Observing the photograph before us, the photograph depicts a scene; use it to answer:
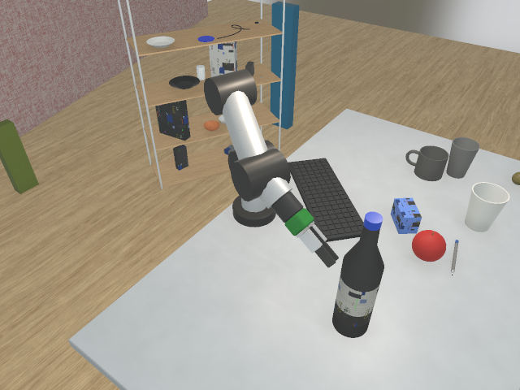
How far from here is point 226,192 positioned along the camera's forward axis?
107.26 inches

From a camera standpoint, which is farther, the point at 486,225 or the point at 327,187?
the point at 327,187

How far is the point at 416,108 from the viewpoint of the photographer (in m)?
3.632

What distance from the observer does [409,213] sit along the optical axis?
1.088m

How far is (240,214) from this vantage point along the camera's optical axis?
44.16 inches

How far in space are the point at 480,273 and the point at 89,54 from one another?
12.272 ft

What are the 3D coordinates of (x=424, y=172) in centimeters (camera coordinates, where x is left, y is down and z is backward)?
(-50.2, -6.8, -128.4)

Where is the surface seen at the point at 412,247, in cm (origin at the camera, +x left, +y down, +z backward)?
(-37.4, 12.9, -103.2)

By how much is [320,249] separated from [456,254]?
38.8 cm

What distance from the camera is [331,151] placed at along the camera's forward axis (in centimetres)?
142.4

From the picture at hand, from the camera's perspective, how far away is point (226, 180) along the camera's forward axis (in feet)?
9.252

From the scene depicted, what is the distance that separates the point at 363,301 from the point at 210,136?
2037mm

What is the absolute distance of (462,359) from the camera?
83.5 centimetres

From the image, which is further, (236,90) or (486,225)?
(486,225)

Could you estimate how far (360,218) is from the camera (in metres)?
1.140

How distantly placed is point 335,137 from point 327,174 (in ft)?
0.828

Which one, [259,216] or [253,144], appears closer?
[253,144]
